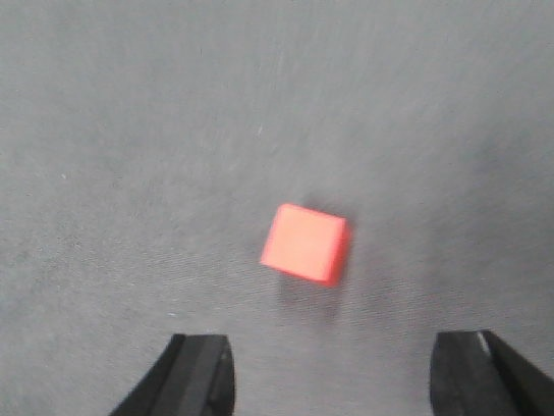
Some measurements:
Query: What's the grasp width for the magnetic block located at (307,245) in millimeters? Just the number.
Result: 43
